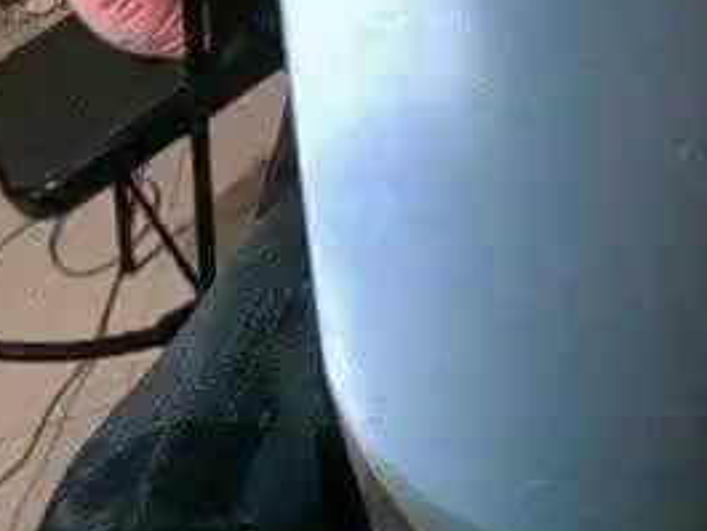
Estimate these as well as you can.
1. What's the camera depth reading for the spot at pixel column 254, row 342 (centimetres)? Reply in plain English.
Looking through the camera, the spot at pixel column 254, row 342 is about 7.8 centimeters away.
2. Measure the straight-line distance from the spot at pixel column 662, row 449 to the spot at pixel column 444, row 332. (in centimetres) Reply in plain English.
The Euclidean distance from the spot at pixel column 662, row 449 to the spot at pixel column 444, row 332 measures 1.4 centimeters.
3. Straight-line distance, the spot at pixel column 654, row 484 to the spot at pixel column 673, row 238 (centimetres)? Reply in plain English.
As the crow flies, the spot at pixel column 654, row 484 to the spot at pixel column 673, row 238 is 1.8 centimeters.
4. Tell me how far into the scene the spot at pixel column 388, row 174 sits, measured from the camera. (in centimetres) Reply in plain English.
The camera sees the spot at pixel column 388, row 174 at a depth of 5.7 centimeters.
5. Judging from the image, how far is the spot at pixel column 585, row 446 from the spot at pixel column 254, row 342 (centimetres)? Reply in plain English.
The distance from the spot at pixel column 585, row 446 to the spot at pixel column 254, row 342 is 2.7 centimeters.
